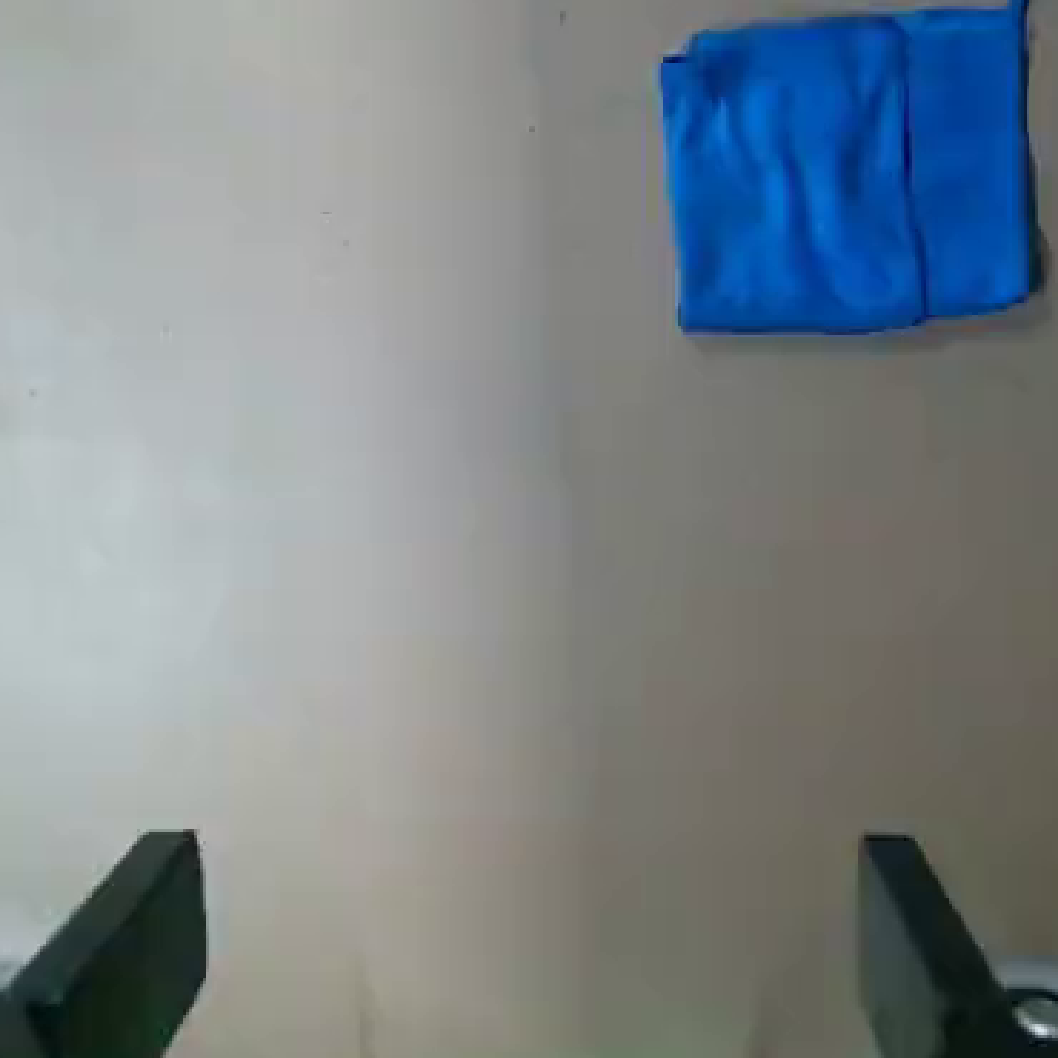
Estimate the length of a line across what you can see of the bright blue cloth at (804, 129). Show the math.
Actual size ≈ 17.0 cm
Endpoints: (668, 140), (1024, 113)
Size in the image = √((1024 − 668)² + (140 − 113)²) = 357 px
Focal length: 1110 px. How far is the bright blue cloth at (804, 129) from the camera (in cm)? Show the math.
Distance = focal length × actual size / size in the image = 1110 × 17.0 / 357 = 52.9 cm
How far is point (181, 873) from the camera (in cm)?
13.3
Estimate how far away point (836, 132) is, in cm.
52.9
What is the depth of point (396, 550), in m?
0.60
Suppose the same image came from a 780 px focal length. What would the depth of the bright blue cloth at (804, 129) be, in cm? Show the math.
Distance = focal length × actual size / size in the image = 780 × 17.0 / 357 = 37.1 cm
